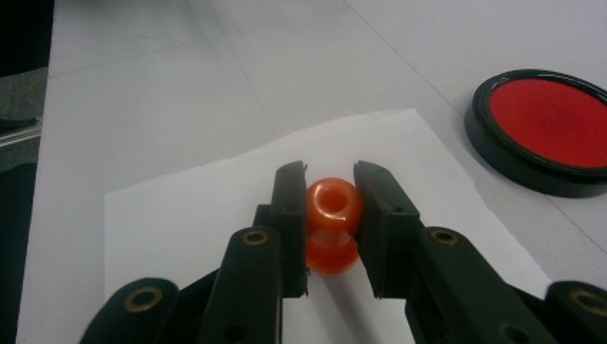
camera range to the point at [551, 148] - 128 mm
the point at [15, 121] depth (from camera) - 1067 mm
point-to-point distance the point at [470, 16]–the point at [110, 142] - 236 mm
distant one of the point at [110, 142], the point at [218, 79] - The point at [218, 79]
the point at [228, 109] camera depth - 163 mm
